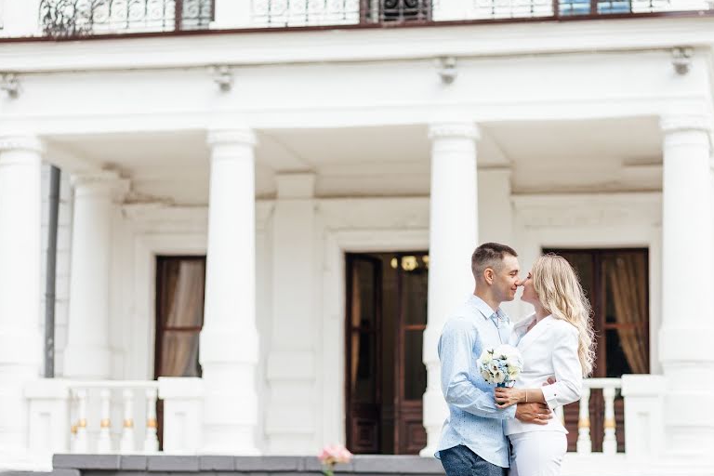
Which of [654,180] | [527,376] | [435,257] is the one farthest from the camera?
[654,180]

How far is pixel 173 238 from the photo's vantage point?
1595 cm

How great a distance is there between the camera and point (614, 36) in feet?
39.8

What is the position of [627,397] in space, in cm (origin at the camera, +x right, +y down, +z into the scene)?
(239, 141, 1209)

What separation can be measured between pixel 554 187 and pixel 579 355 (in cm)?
884

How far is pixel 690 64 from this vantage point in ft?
39.6

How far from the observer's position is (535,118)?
12.4 meters

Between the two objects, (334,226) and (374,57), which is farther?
(334,226)

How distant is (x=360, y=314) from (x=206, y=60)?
4.34 meters

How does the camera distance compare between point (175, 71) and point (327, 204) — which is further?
point (327, 204)

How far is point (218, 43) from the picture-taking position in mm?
12771

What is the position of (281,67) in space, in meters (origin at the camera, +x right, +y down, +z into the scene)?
(-0.71, -1.60, 12.84)

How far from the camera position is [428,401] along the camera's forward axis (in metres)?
12.3

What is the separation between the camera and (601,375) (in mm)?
15115

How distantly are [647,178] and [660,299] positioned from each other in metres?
1.32

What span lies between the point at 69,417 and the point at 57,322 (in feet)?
9.03

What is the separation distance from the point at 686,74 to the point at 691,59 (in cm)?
14

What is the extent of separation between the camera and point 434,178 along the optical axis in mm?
12527

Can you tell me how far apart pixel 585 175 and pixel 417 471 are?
15.4 feet

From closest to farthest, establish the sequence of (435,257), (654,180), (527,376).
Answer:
1. (527,376)
2. (435,257)
3. (654,180)

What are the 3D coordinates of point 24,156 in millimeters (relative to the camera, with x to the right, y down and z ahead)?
(-3211, -786, 13226)

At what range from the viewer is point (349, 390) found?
15673mm

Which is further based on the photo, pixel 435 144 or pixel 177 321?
pixel 177 321
